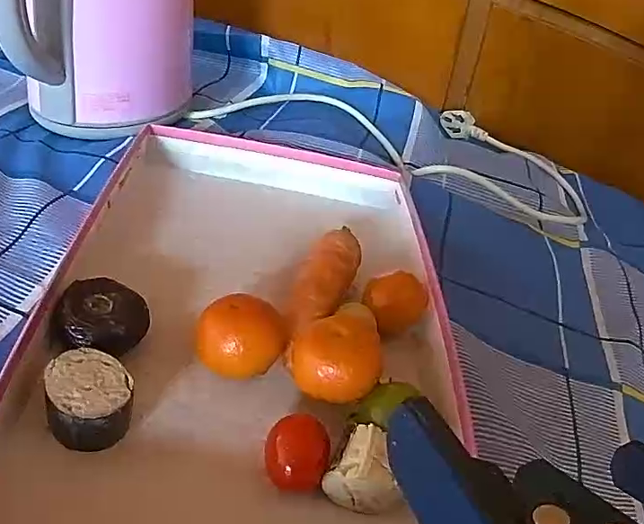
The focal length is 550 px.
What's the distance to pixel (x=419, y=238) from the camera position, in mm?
329 millimetres, roughly.
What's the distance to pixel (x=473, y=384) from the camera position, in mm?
291 millimetres, roughly.
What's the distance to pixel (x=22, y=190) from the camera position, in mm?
322 millimetres, roughly.
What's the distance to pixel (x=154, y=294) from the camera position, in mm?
274 millimetres, roughly.
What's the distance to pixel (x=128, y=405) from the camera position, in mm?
195 millimetres, roughly.
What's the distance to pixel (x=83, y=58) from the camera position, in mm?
350 millimetres, roughly.
